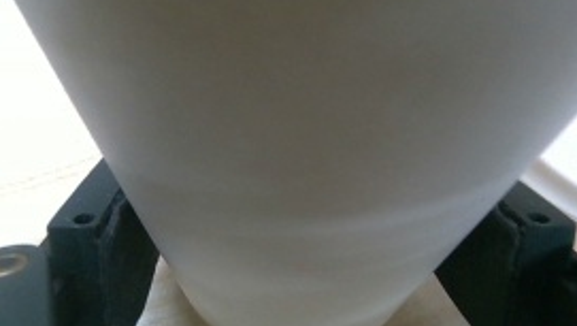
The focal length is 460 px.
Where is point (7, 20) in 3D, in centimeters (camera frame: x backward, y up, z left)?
(-17.0, 5.6, 11.1)

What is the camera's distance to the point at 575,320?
6.8 centimetres

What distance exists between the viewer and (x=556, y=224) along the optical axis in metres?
0.072

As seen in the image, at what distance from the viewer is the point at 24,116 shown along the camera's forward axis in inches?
5.58

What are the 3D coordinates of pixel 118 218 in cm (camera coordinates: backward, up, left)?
(-7.1, -0.9, 2.7)

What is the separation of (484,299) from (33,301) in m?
0.067

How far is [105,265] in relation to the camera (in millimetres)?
67

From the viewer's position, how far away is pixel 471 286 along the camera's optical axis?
3.21 inches

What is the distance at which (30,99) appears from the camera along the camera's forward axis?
0.146 metres

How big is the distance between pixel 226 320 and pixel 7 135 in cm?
10.3

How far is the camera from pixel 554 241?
2.83 inches

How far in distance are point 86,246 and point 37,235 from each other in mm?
64

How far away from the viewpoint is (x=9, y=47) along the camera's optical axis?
16.1 cm

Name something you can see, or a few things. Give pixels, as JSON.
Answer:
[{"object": "cup", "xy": [305, 101]}]
